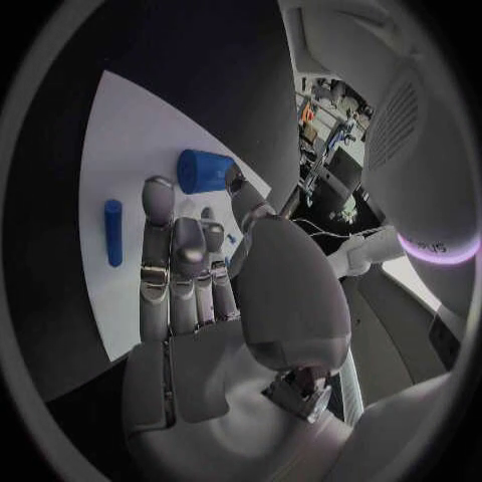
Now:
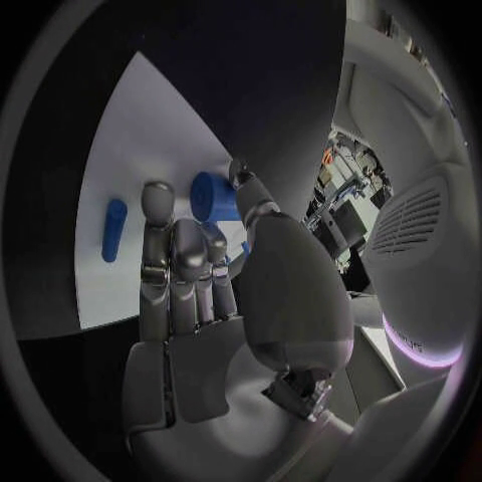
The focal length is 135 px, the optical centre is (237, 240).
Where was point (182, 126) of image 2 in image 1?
[155, 113]
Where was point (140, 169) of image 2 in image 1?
[127, 164]
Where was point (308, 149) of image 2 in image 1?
[280, 101]
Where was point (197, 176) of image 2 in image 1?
[182, 153]
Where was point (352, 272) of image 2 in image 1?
[361, 218]
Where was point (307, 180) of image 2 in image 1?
[290, 135]
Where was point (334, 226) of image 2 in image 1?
[332, 178]
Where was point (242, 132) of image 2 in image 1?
[210, 102]
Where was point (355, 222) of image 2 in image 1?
[352, 166]
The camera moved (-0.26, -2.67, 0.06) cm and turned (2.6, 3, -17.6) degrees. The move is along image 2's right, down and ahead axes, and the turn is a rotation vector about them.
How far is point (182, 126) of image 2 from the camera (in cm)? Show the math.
Same point in image 1: (155, 113)
Lens distortion: too large to triangulate
Depth ≈ 7.2 cm
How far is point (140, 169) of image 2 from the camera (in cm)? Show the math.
Same point in image 1: (127, 164)
Lens distortion: too large to triangulate
Depth ≈ 7.4 cm
